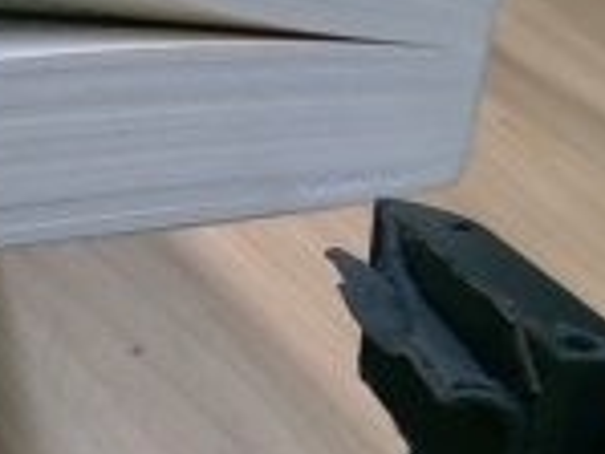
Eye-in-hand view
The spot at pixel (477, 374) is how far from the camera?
About 8.8 centimetres from the camera.
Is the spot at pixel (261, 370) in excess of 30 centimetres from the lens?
no
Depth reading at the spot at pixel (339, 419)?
23.0 centimetres, roughly.
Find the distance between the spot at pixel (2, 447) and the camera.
19.4 centimetres from the camera.
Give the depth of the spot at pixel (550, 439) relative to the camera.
7.9 centimetres, roughly.
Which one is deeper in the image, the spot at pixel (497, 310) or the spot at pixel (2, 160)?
The spot at pixel (2, 160) lies farther out.
